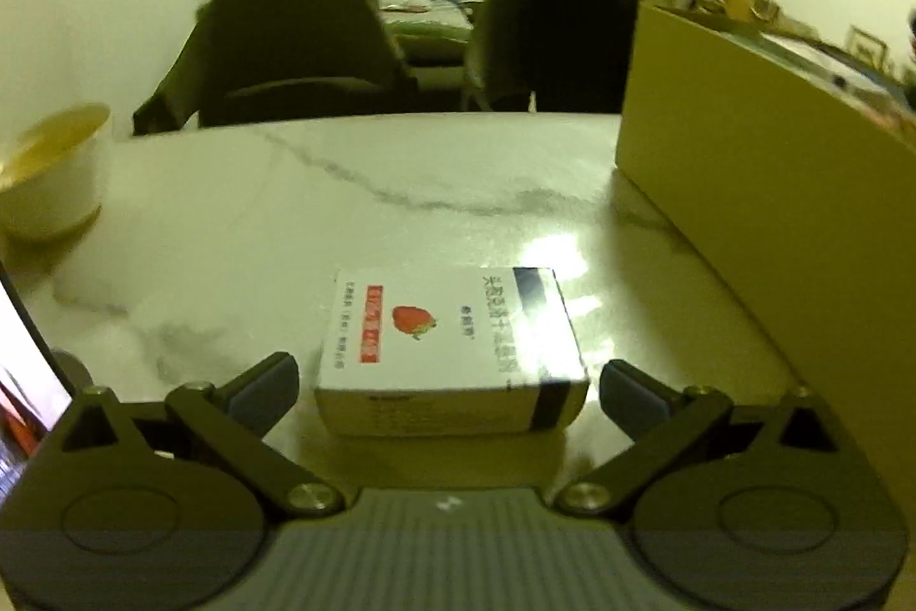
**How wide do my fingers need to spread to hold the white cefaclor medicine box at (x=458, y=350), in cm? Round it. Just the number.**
8

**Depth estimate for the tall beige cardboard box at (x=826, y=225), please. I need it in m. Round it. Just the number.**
0.14

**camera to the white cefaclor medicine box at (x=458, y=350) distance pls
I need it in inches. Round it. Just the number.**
5

